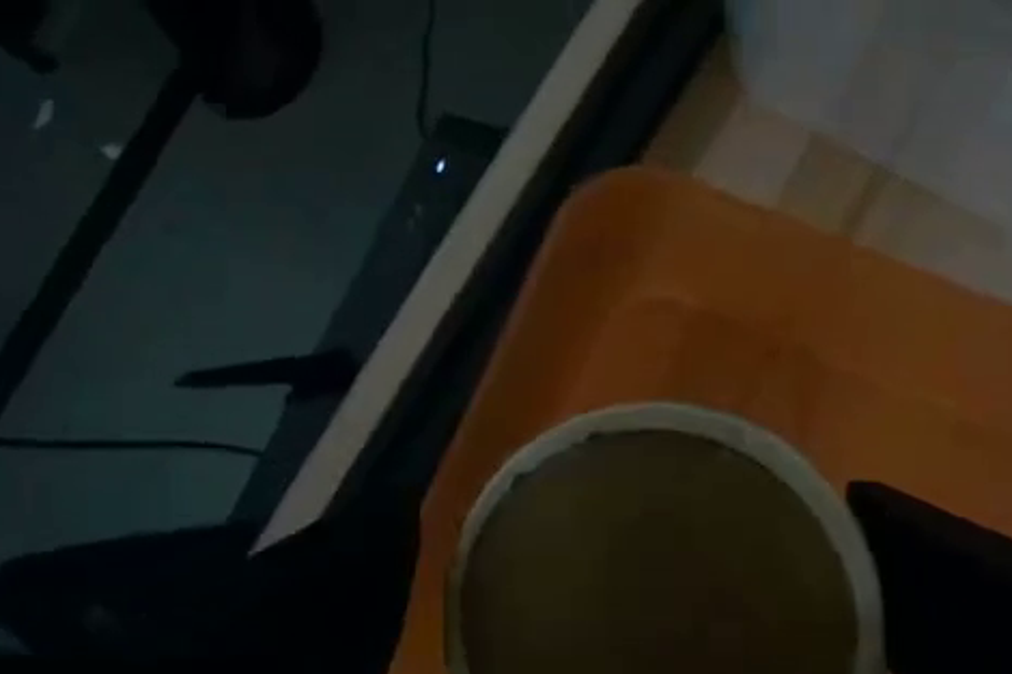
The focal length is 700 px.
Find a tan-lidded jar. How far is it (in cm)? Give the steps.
Pixel: (651, 593)
Edges: (451, 588), (879, 588)
Span in the image = 879 - 451 = 428 px
True span: about 5.7 cm
Depth = focal length * true span / span in the image = 700 * 5.7 / 428 = 9.3 cm
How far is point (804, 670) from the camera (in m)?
0.088
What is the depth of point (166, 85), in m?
1.217
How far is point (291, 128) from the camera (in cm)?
117.5
